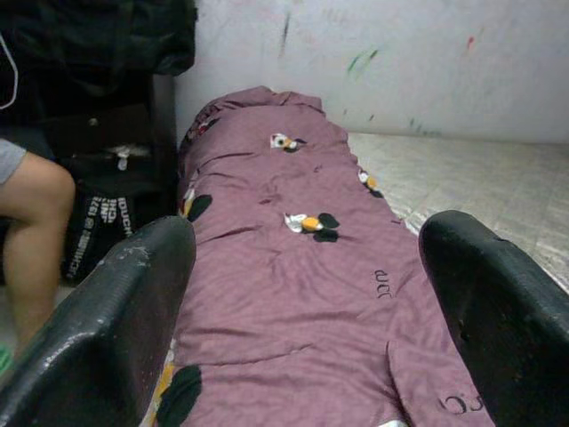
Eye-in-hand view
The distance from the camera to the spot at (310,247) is 68.1 cm.
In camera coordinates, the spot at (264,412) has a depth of 39.8 cm.
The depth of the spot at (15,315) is 79.9 cm.
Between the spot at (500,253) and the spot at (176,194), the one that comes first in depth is the spot at (500,253).
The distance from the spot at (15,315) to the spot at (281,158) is 72.8 cm.
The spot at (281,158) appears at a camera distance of 100.1 cm.
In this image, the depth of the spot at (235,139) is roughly 103.2 cm.
